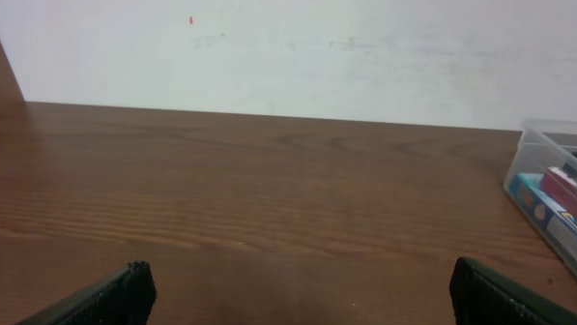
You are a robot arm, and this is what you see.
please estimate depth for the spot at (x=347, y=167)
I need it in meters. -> Close to 0.47 meters.
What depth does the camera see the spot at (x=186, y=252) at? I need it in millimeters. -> Approximately 321 millimeters.
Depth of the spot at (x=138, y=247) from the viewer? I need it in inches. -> The camera is 13 inches from the spot at (x=138, y=247).
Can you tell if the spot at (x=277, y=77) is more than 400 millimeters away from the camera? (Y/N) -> Y
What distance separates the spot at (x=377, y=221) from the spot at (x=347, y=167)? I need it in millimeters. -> They're about 119 millimeters apart.
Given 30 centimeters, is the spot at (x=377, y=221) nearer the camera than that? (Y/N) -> N
